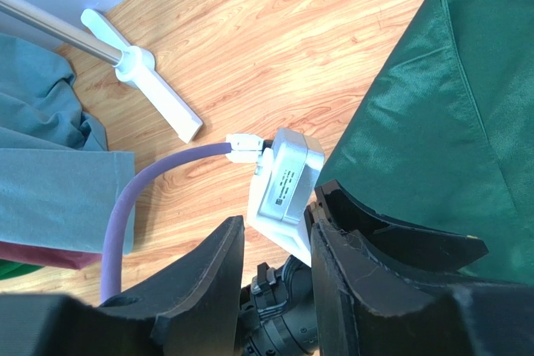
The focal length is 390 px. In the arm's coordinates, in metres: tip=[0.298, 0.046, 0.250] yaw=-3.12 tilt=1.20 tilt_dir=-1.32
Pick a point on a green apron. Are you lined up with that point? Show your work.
Green apron: at (504, 146)
Spot straight below the gripper: (412, 258)
Offset right in the picture ≈ 0.084 m
Offset up in the picture ≈ 0.088 m
Picture right, in the arm's axes = (cos(yaw), sin(yaw)) = (cos(-3.12), sin(-3.12)) = (-1.000, -0.022)
Picture up, in the arm's axes = (-sin(yaw), cos(yaw)) = (0.022, -1.000)
Move = offset right · picture right + offset up · picture up = 0.084 · (-1.000, -0.022) + 0.088 · (0.022, -1.000) = (-0.082, -0.090) m
New position = tip + move = (0.298, 0.046) + (-0.082, -0.090) = (0.216, -0.044) m
Distance to move = √((-0.082)² + (-0.090)²) = 0.122 m
Lined up (within 0.02 m)? 0.122 ≥ 0.02, so no
